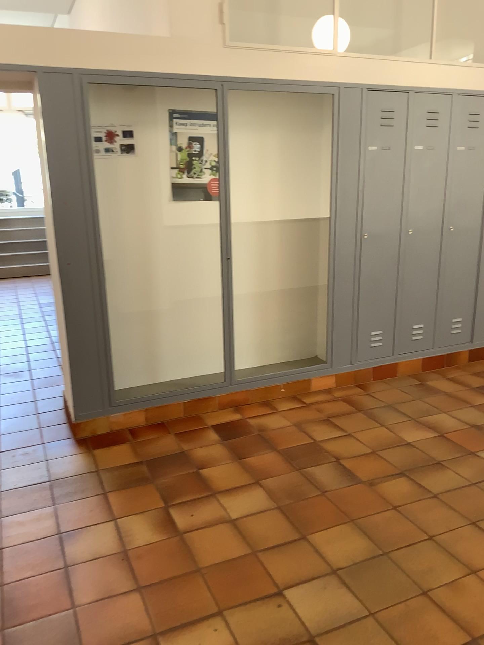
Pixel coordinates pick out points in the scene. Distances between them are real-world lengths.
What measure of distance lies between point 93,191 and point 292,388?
2.03 metres

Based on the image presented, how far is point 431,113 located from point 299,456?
106 inches

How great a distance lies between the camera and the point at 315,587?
213 cm

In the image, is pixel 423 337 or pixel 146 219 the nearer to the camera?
pixel 146 219

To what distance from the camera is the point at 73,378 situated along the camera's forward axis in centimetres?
339

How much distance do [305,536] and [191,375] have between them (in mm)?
1858

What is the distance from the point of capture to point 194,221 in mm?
3834

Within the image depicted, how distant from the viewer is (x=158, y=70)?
3104 millimetres

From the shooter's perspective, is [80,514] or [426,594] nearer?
[426,594]

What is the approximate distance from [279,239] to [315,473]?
1.89 m

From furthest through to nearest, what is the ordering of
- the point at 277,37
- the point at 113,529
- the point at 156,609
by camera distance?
the point at 277,37 → the point at 113,529 → the point at 156,609

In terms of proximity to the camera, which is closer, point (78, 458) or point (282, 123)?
point (78, 458)

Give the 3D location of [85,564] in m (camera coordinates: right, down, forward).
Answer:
(-0.66, 1.06, 2.29)

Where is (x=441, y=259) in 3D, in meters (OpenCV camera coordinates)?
(1.62, -0.45, 4.34)

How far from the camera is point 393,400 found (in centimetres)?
389

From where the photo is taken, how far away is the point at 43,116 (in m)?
2.92

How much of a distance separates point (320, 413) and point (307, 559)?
1.50m

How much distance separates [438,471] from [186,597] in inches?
62.2

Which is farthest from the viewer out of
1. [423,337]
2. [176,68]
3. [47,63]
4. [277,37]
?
[423,337]

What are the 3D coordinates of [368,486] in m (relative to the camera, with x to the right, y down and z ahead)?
(0.67, 0.90, 2.83)

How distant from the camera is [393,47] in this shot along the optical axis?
4172 millimetres

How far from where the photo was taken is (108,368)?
11.5 feet

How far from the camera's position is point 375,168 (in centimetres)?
391
